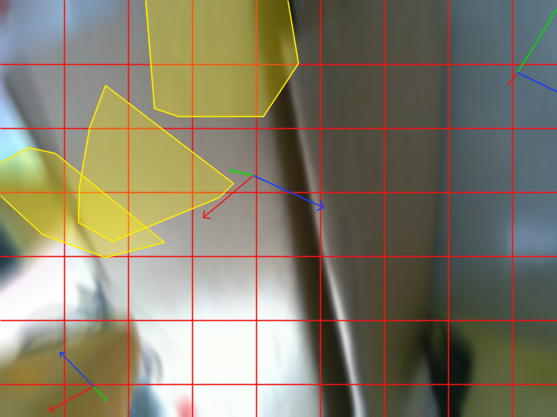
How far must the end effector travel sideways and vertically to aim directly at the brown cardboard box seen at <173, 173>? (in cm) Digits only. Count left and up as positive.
(3.0, 3.9)
